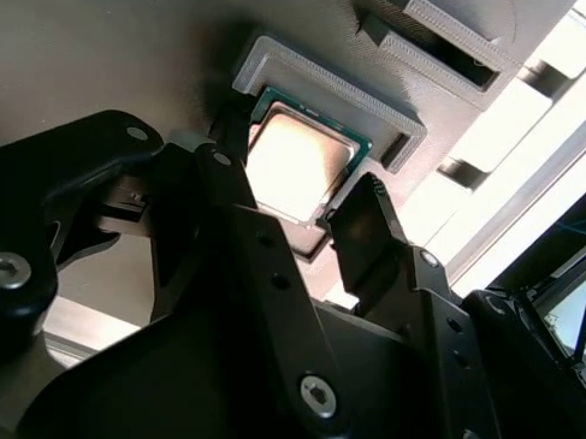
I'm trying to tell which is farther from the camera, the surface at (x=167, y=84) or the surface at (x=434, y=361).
The surface at (x=167, y=84).
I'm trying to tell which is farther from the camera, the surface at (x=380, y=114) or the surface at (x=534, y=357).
The surface at (x=380, y=114).
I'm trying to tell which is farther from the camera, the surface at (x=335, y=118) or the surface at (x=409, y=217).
The surface at (x=409, y=217).
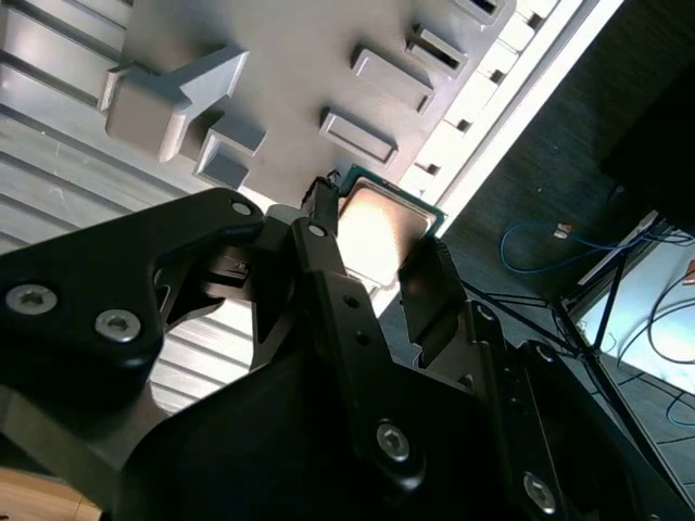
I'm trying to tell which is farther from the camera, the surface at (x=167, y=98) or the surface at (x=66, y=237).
The surface at (x=167, y=98).
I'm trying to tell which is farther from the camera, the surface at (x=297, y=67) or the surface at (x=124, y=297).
The surface at (x=297, y=67).
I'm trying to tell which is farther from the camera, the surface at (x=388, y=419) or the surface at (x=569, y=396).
The surface at (x=569, y=396).
